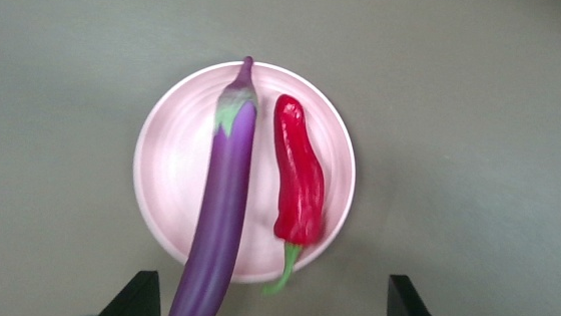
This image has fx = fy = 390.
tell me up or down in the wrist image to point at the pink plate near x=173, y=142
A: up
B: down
A
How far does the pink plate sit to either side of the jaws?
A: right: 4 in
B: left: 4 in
B
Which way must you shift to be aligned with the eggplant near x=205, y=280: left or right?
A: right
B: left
B
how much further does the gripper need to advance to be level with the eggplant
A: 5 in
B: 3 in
A
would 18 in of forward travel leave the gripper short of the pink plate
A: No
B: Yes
A
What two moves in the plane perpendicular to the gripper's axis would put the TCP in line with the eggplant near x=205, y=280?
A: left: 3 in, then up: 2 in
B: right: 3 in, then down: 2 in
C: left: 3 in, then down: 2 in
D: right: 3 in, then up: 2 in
C
